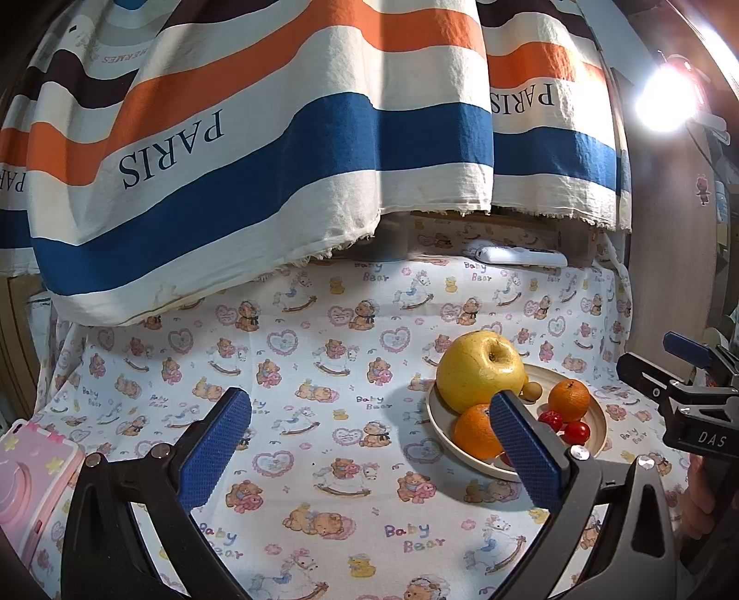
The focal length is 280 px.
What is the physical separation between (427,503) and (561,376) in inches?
9.05

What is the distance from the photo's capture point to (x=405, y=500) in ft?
0.571

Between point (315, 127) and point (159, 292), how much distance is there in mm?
200

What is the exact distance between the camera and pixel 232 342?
30.5 cm

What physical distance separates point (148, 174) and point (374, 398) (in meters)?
0.346

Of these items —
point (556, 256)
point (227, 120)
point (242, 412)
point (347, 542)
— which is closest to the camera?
point (242, 412)

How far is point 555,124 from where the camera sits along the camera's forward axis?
0.787ft

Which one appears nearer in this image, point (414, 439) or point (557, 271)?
point (414, 439)

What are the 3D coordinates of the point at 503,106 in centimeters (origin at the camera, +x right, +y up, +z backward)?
(19.9, 29.6, -30.3)

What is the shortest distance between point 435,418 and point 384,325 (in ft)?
0.409

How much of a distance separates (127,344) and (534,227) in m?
0.696

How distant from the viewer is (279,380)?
1.030ft

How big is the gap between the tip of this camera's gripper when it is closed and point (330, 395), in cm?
19.5

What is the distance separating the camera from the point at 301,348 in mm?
320

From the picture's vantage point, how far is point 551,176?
0.271m

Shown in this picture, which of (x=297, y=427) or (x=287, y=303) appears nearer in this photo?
(x=297, y=427)

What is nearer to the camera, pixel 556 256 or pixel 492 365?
pixel 492 365

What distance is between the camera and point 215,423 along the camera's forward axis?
7.8 centimetres

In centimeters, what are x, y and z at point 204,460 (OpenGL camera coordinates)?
(-4.9, -4.6, -6.6)

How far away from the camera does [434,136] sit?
0.231m

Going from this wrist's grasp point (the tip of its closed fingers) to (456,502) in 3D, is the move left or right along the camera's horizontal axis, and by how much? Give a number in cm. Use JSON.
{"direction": "right", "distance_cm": 6.6}

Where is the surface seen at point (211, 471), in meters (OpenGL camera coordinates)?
(-0.049, -0.051, -0.068)

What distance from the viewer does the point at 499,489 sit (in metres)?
0.173

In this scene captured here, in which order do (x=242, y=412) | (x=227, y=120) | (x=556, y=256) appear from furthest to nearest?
(x=556, y=256), (x=227, y=120), (x=242, y=412)

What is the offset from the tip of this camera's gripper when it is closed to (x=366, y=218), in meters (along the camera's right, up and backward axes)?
(-0.001, 0.099, -0.065)

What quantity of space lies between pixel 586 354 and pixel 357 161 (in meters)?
0.440

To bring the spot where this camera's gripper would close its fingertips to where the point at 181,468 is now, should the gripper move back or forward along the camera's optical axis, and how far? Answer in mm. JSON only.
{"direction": "back", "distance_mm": 76}
